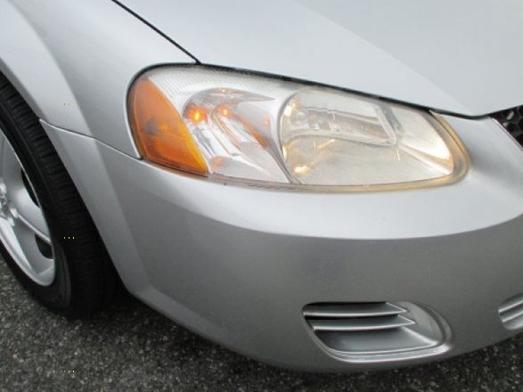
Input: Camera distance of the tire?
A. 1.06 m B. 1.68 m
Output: B
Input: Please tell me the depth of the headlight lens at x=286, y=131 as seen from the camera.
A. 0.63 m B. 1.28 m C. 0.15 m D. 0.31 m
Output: B
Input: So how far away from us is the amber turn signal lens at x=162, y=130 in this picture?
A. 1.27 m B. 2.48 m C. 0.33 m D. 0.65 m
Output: A
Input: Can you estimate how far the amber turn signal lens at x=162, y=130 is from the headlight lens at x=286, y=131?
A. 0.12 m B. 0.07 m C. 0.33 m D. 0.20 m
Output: D
